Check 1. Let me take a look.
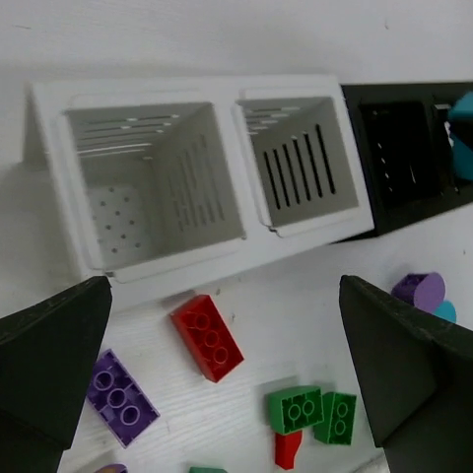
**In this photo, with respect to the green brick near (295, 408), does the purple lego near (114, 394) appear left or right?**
left

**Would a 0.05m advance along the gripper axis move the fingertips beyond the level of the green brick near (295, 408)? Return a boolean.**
true

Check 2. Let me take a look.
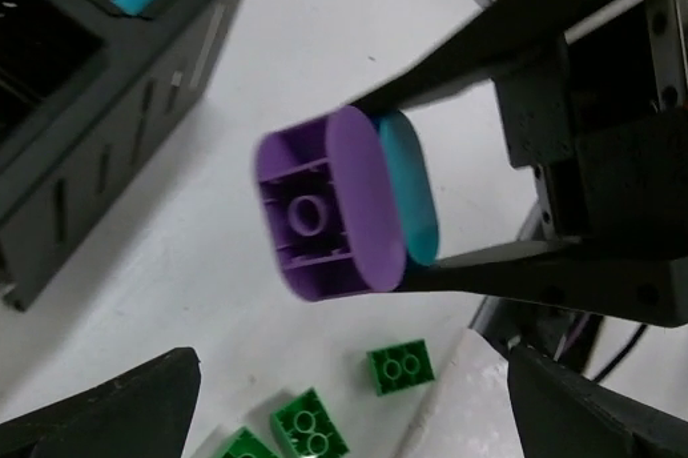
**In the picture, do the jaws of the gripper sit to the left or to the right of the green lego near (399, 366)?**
left

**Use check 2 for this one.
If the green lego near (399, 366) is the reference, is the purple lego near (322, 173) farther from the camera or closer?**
closer

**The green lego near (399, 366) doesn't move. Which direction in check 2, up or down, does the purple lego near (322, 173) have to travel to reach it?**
down

